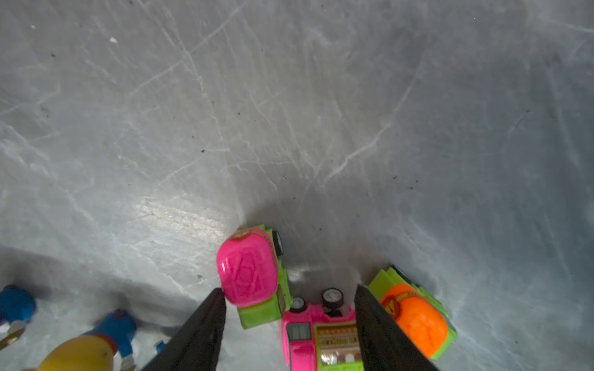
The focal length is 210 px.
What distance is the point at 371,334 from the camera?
0.261 feet

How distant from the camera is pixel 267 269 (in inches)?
3.73

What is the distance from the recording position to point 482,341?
0.478 ft

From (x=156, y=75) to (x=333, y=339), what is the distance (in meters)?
0.15

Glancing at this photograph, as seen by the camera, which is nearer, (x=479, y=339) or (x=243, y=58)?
(x=243, y=58)

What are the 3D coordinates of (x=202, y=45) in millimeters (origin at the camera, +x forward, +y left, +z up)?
(107, 45, 65)

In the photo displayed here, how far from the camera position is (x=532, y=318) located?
0.15 metres

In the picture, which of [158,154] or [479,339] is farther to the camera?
[479,339]

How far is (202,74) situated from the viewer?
0.11m

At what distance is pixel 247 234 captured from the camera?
9.6 centimetres

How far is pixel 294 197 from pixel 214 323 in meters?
0.07

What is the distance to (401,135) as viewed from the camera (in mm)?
121

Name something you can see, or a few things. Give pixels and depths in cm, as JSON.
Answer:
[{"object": "pink truck", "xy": [319, 340], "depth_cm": 10.5}, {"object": "pink-domed truck", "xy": [251, 275], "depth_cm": 9.4}, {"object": "orange-domed truck", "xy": [417, 321], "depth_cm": 9.9}]

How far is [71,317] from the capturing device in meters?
0.12

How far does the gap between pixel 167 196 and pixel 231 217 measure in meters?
0.04

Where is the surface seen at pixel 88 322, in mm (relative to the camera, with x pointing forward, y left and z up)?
(123, 120, -78)

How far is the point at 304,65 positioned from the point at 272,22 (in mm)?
26
